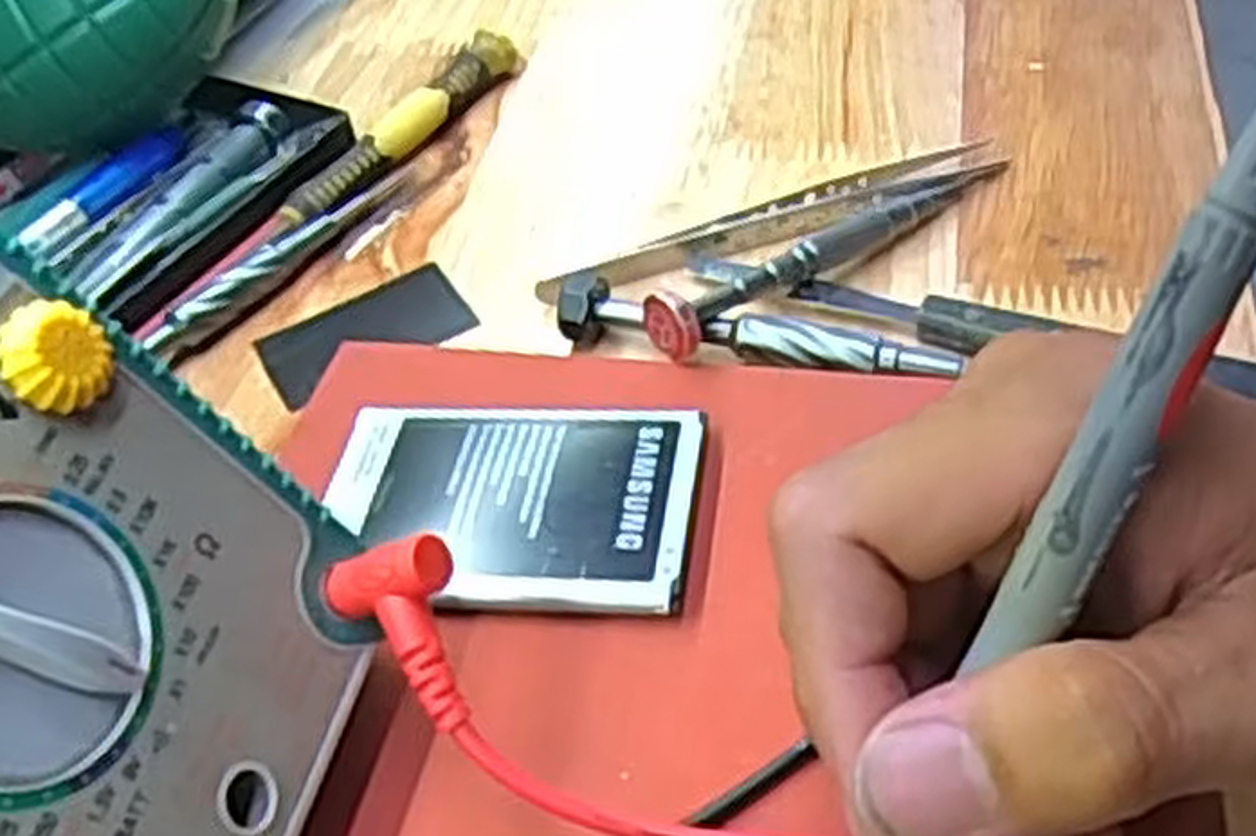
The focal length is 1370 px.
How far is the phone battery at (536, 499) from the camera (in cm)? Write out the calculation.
Opposite edges: (323, 503), (695, 508)
Physical size: about 7.9 cm
Apparent size = sqrt((695 - 323)^2 + (508 - 503)^2) = 372 px
Depth = focal length * physical size / apparent size = 1370 * 7.9 / 372 = 29.1 cm
